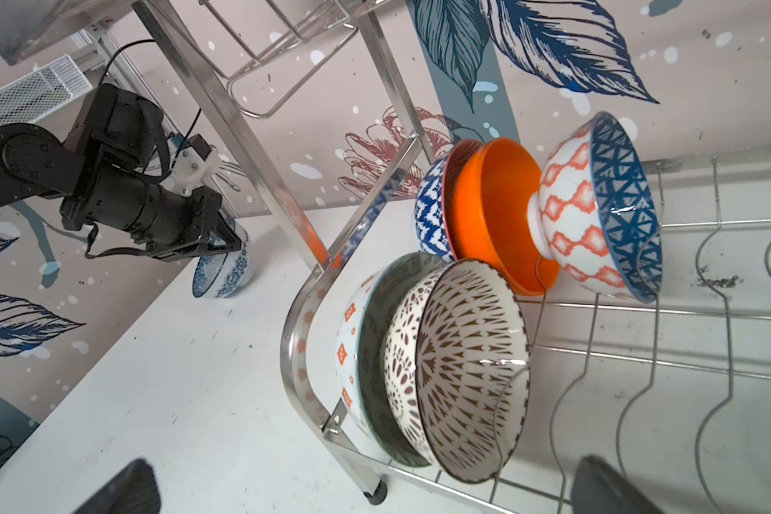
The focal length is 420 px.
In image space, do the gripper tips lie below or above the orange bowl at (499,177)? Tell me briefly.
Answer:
The gripper tips appear below the orange bowl at (499,177) in the shot.
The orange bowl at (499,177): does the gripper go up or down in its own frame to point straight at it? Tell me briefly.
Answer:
Move the gripper down.
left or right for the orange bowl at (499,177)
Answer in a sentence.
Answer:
To grasp the orange bowl at (499,177), the jaws have to slide right.
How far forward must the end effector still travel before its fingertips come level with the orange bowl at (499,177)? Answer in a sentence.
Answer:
Ignoring sideways offset, the orange bowl at (499,177) is ahead of the fingertips along the gripper's pointing direction by 256 mm.
